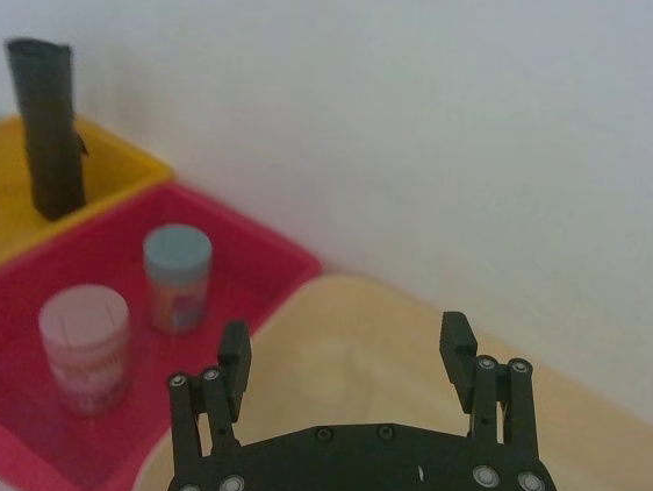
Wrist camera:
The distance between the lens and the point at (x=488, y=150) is 28.6 cm.
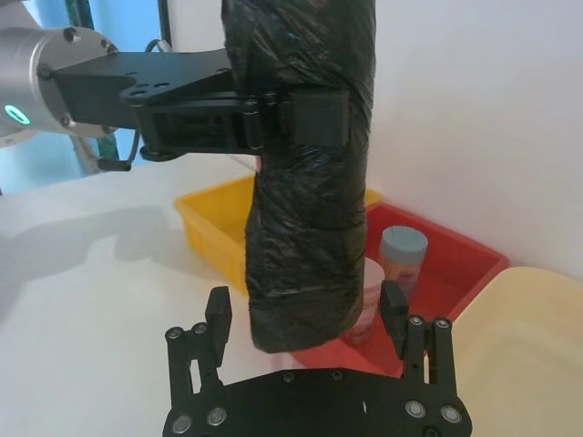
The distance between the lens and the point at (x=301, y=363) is 34.1 cm.
